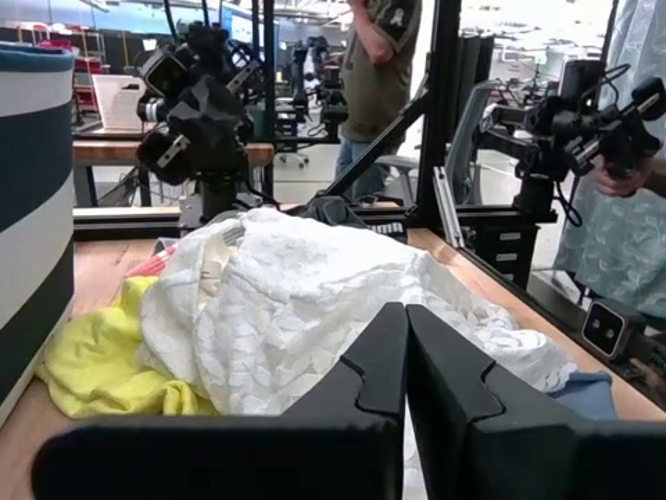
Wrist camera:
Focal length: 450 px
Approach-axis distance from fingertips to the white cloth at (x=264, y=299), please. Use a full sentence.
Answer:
The approach-axis offset between the TCP and the white cloth is 20.8 centimeters.
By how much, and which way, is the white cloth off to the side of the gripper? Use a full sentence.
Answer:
Lining my fingers up with the white cloth takes a sideways move of 8.9 centimeters left.
